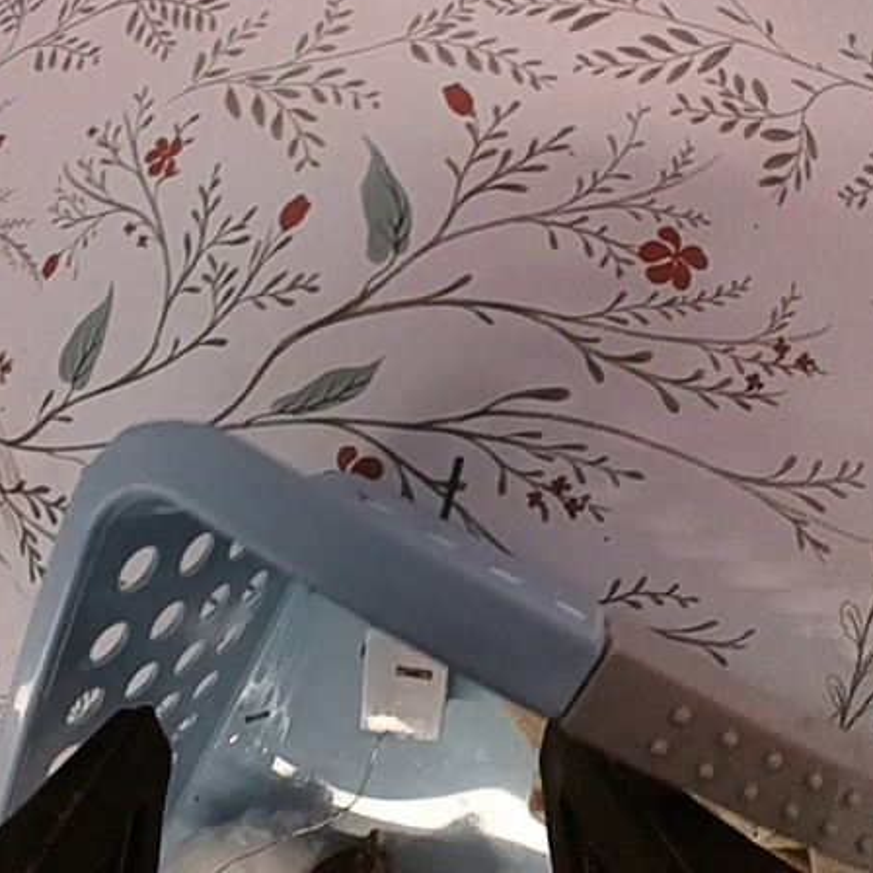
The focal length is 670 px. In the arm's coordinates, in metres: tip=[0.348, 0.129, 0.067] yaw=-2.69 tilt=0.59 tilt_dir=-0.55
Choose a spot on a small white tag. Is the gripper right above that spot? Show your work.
Small white tag: at (402, 683)
Going straight down, the gripper lands at: (435, 632)
Gap right in the picture ~ -0.007 m
Gap up in the picture ~ -0.012 m
Picture right, in the arm's axes = (cos(yaw), sin(yaw)) = (cos(-2.69), sin(-2.69)) = (-0.900, -0.436)
Picture up, in the arm's axes = (-sin(yaw), cos(yaw)) = (0.436, -0.900)
Move = gap right * picture right + gap up * picture up = -0.007 * (-0.900, -0.436) + (-0.012) * (0.436, -0.900) = (0.001, 0.014) m
Goal = tip + move = (0.348, 0.129) + (0.001, 0.014) = (0.349, 0.143) m
Length of the move = sqrt(0.001**2 + 0.014**2) = 0.014 m
Lined up (within 0.02 m)? 0.014 < 0.02, so yes
